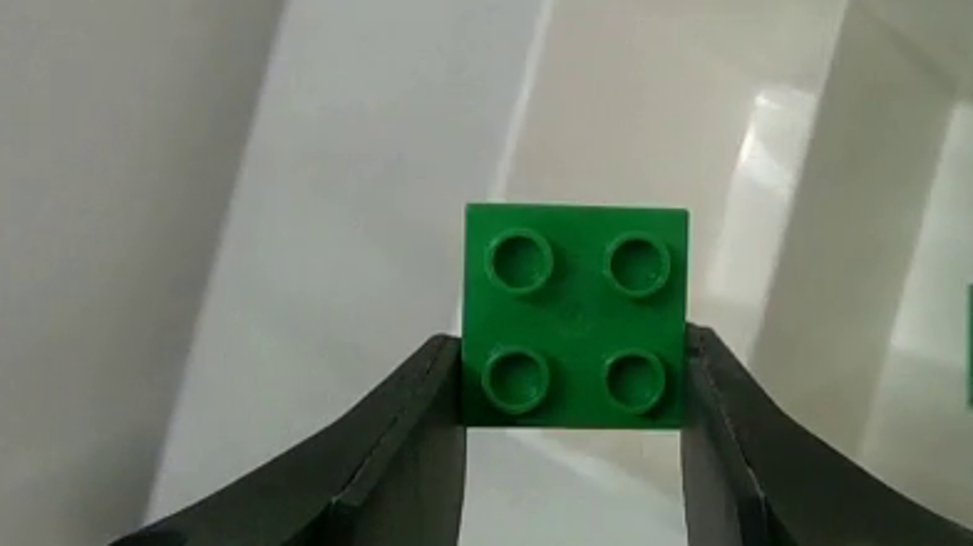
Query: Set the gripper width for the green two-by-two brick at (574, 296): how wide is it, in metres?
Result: Approximately 0.03 metres.
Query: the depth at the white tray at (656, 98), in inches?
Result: Close to 13 inches.
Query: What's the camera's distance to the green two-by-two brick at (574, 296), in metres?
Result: It's roughly 0.14 metres from the lens.
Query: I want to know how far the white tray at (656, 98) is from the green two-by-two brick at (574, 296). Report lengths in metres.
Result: Approximately 0.19 metres.
